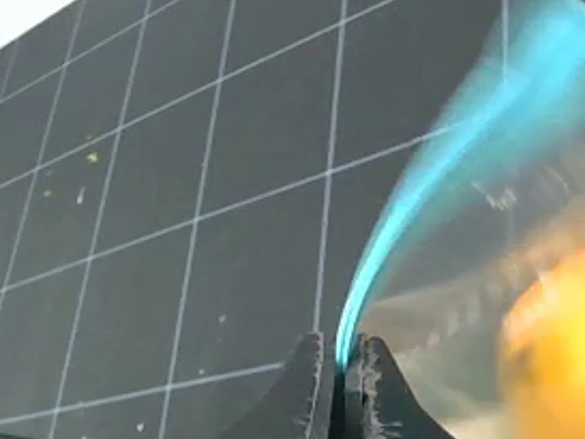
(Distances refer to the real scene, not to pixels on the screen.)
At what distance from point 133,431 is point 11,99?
0.428m

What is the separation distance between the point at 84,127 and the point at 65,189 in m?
0.055

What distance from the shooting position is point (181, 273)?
511 millimetres

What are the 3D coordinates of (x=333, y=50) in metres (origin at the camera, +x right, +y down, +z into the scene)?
(0.025, -0.101, 0.508)

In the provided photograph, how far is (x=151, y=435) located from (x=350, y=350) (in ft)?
1.179

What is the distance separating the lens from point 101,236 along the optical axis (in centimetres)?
58.8

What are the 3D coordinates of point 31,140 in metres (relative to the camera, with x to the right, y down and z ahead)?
(-0.220, -0.066, 0.731)

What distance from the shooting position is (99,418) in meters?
0.501

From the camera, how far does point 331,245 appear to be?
0.436m

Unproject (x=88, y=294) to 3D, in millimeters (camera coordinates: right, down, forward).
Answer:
(-134, 50, 567)

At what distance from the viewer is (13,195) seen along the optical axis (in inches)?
27.77

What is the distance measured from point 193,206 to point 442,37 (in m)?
0.187

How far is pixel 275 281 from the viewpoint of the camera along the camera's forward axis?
0.452 m

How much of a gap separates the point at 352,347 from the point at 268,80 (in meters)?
0.423

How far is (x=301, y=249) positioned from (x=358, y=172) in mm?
51

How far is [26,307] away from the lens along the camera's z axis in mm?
614

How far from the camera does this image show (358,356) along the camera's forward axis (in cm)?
12.6

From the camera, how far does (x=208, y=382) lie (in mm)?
452
